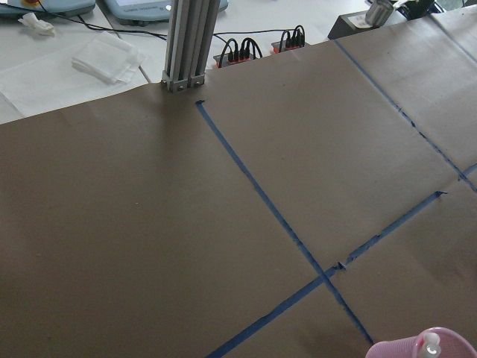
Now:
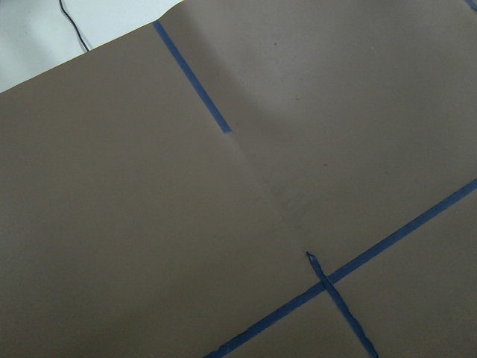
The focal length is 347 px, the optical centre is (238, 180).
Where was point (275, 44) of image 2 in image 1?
[30, 192]
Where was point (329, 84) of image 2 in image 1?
[79, 241]
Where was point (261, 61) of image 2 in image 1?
[7, 210]
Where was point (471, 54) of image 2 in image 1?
[232, 216]
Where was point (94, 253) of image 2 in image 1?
out of view
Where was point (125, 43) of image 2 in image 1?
out of view
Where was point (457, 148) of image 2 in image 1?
[200, 317]
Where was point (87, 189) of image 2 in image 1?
out of view
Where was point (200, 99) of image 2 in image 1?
out of view
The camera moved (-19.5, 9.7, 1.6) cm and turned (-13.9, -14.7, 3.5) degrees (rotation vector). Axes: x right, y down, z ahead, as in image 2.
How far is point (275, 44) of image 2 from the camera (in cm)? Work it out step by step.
Same point in image 1: (30, 192)
Lens distortion: small
Corrected for the turn = (30, 192) rotated by (13.9, 14.7, -3.5) degrees = (133, 119)
Disparity in x = 133 − 275 = -142 px
Pixels from centre = 133 − 238 = -105 px
Depth = (focal length × move right − pixels from centre × move ahead) ÷ disparity = (347 × (-19.5) − (-105) × 1.6) ÷ (-142) = (-6766.5 − (-168)) ÷ (-142) = -6598.5 ÷ (-142) = 46.5 cm
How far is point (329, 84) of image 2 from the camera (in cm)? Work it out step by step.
Same point in image 1: (79, 241)
Lens distortion: small
Corrected for the turn = (79, 241) rotated by (13.9, 14.7, -3.5) degrees = (180, 161)
Disparity in x = 180 − 329 = -149 px
Pixels from centre = 180 − 238 = -58 px
Depth = (focal length × move right − pixels from centre × move ahead) ÷ disparity = (347 × (-19.5) − (-58) × 1.6) ÷ (-149) = (-6766.5 − (-92.8)) ÷ (-149) = -6673.7 ÷ (-149) = 44.8 cm
